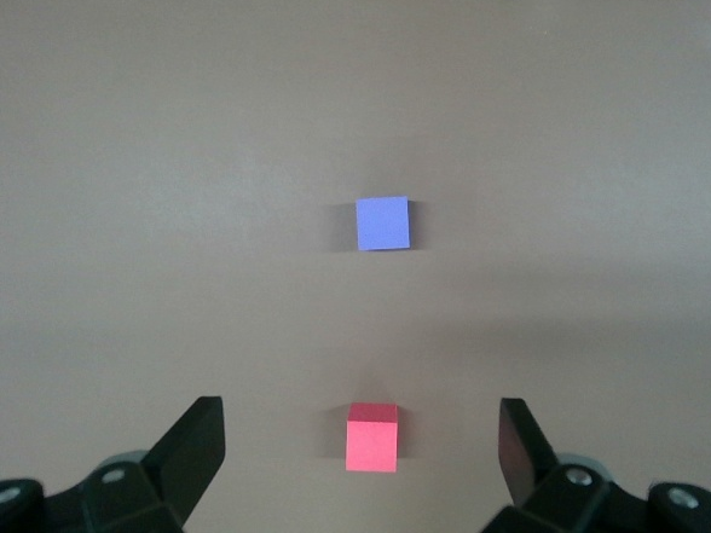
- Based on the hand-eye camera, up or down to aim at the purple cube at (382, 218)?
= up
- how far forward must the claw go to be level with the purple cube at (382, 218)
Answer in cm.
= 39.4
